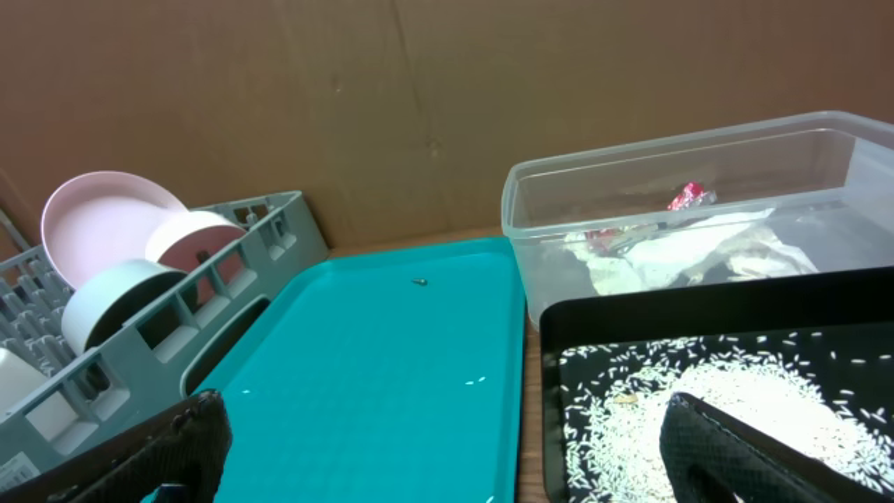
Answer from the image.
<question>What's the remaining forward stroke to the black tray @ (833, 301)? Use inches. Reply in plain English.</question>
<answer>Projected onto the approach axis, the distance from the fingertips to the black tray @ (833, 301) comes to 8.2 inches.</answer>
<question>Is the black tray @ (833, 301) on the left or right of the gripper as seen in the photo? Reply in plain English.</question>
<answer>The lateral correction needed for the black tray @ (833, 301) is to the right.</answer>
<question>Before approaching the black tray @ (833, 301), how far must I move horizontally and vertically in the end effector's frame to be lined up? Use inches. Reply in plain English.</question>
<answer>In gripper coordinates, pointing the fingers straight at the black tray @ (833, 301) calls for a shift of 10.9 inches to the right and 3.8 inches down.</answer>
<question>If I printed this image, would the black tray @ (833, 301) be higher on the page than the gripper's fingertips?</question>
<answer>Yes.</answer>
